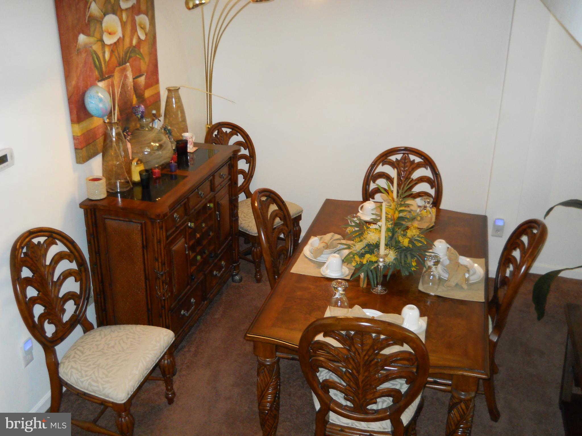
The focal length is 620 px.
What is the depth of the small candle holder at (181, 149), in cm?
417.0
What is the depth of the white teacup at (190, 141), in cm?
426.4
